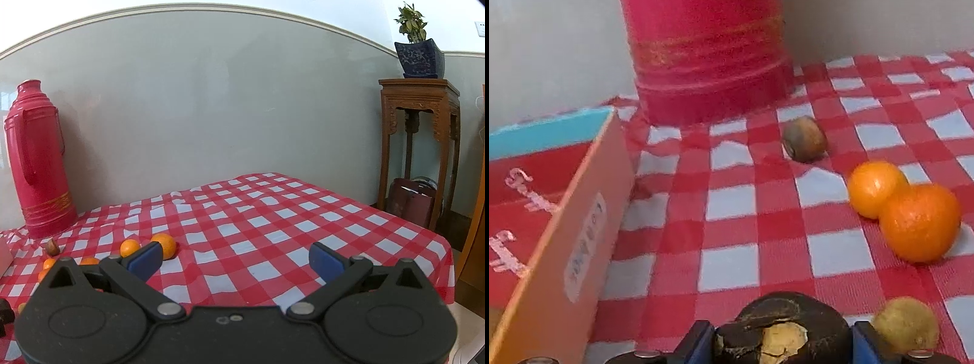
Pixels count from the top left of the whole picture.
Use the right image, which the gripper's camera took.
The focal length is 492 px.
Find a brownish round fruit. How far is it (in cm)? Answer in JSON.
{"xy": [805, 140], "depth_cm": 31.9}
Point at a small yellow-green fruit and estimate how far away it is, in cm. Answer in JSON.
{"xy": [905, 324], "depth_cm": 17.0}
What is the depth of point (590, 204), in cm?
23.7
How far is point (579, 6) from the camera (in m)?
0.485
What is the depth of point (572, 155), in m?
0.324
